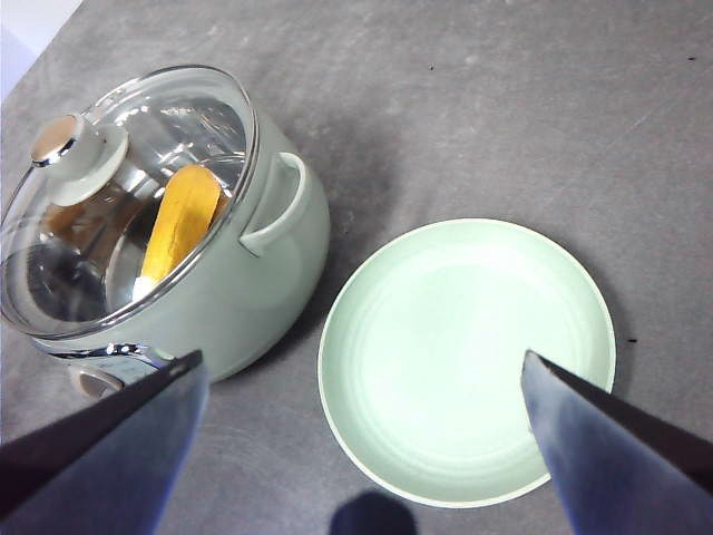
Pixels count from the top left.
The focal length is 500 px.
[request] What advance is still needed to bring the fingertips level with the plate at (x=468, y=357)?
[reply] approx. 19.2cm
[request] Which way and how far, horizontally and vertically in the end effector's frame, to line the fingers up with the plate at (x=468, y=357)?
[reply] 7.3cm to the right, 11.6cm down
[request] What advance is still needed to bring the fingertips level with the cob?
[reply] approx. 28.8cm
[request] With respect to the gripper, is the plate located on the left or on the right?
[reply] right
